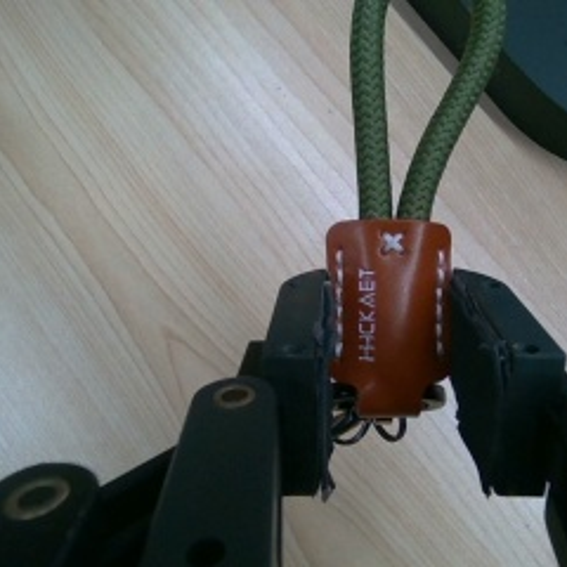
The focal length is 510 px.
Q: Hey, how wide's the tan leather charm?
A: approximately 0.019 metres
Q: The tan leather charm, length end to end?
A: approximately 0.032 metres
Q: Can you tell how far the tan leather charm is from the camera?
A: approximately 0.084 metres
